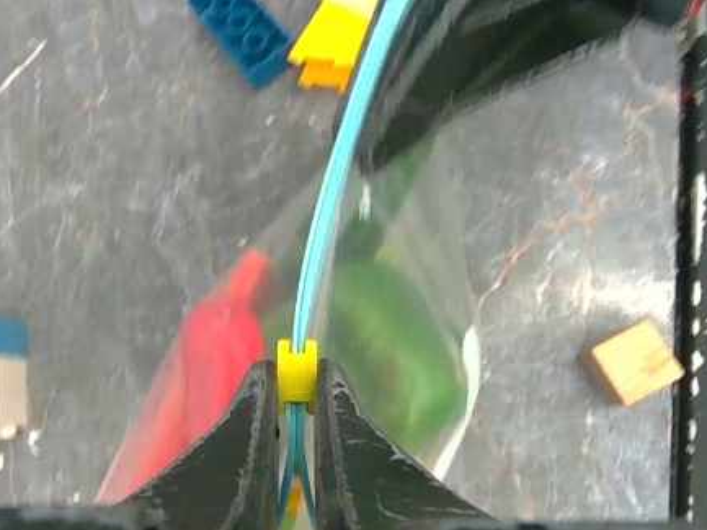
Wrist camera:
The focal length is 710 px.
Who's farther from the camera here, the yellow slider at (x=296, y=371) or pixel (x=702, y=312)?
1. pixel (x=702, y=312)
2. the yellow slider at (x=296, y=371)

1.

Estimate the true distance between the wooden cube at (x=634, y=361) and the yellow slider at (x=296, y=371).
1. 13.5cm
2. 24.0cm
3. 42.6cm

2.

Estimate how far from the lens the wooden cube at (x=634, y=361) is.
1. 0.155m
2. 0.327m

2.

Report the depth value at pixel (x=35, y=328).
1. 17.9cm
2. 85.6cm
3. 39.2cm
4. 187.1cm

3.

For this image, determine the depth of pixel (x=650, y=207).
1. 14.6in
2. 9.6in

1.

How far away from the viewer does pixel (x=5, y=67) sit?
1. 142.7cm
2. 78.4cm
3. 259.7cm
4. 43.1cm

4.

